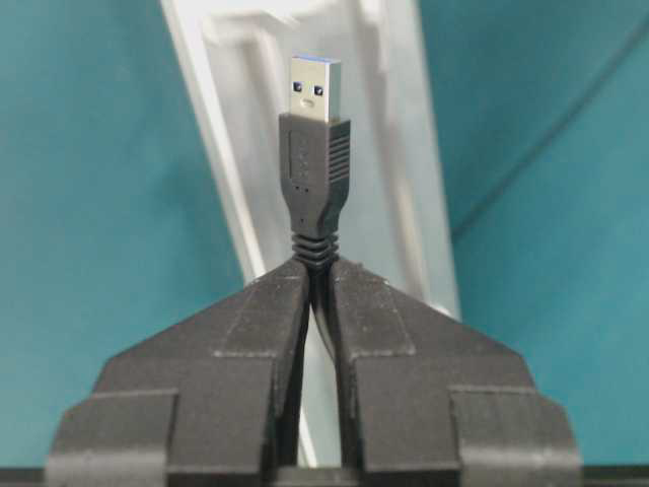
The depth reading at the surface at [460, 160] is 22.6 centimeters.
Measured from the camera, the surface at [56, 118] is 17.7 centimeters away.
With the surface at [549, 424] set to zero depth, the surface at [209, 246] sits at 12.6 centimeters.
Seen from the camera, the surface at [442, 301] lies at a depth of 21.3 centimeters.
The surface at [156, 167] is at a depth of 19.1 centimeters.
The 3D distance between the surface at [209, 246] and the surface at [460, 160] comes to 9.0 centimeters.
